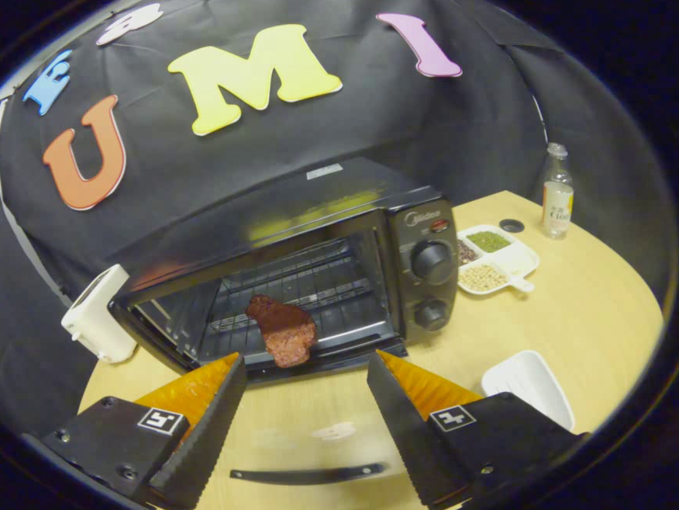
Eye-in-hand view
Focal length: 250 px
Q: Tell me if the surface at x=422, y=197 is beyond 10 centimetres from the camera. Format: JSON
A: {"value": true}
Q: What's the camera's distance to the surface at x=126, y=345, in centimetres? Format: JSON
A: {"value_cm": 33.1}
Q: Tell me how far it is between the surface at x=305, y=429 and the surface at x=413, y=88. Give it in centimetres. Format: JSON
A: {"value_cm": 75.4}
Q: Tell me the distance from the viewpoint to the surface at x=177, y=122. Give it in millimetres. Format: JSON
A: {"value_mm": 390}
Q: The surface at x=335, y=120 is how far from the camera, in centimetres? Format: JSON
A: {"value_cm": 47.3}
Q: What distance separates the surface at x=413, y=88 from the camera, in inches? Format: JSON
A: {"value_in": 17.9}
